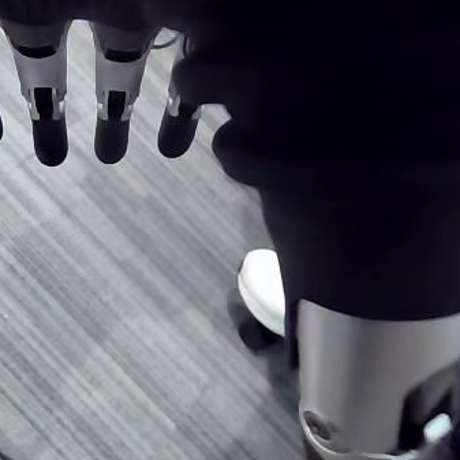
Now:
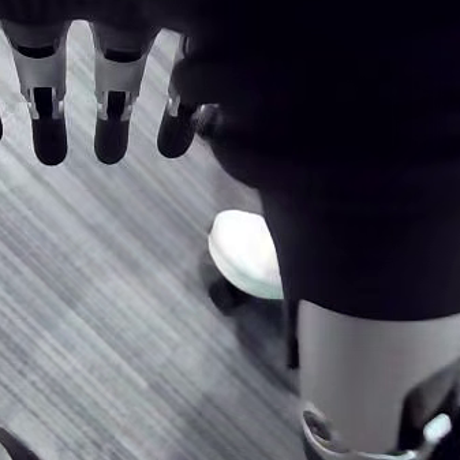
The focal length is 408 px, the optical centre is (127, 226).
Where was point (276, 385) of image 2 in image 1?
hidden
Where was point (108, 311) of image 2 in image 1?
[135, 347]
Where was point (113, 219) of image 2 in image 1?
[141, 253]
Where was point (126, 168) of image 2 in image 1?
[152, 203]
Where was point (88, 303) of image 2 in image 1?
[114, 339]
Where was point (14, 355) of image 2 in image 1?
[40, 390]
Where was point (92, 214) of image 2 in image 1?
[120, 249]
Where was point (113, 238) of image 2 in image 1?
[141, 272]
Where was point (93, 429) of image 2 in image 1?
out of view
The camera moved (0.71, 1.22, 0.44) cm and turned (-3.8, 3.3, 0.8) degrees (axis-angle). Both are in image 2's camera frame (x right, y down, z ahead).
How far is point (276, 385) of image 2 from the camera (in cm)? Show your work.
In image 1: hidden, so can't triangulate
Depth: about 74.3 cm
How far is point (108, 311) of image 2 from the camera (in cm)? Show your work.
In image 1: (135, 347)
Lens distortion: small
With the camera's turn undone = (135, 347) rotated by (3.8, -3.3, -0.8) degrees = (113, 318)
Parallax in y = 318 - 311 = 7 px, too small to triangulate
Depth: about 65.4 cm
